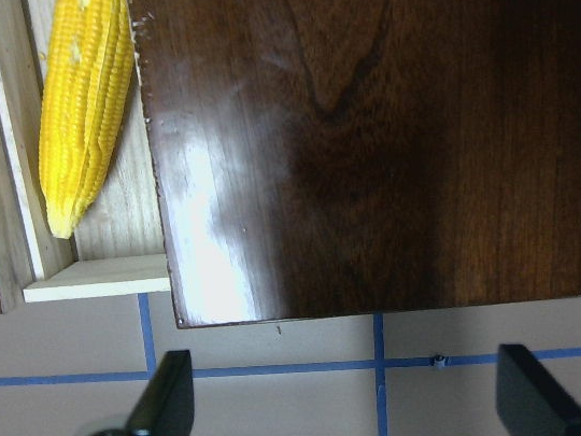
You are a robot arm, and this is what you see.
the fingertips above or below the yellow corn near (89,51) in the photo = below
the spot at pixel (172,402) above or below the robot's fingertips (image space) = below
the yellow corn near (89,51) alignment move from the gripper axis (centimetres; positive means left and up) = [14.5, 11.9]
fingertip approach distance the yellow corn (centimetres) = 16.1
